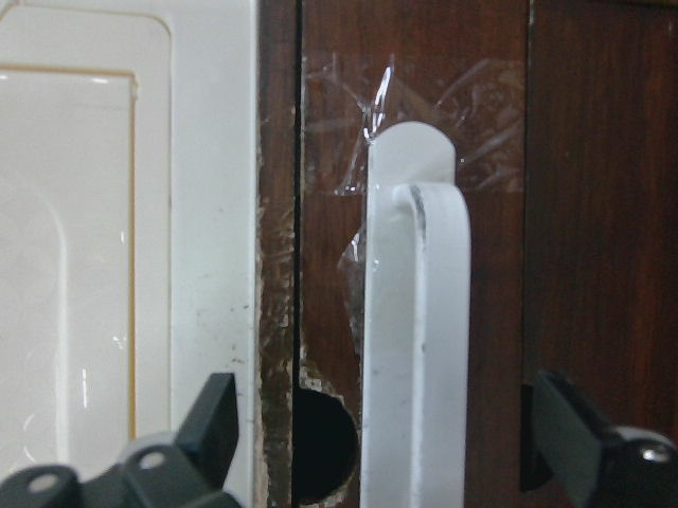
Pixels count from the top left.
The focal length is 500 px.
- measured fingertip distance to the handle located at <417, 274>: 1.6 inches
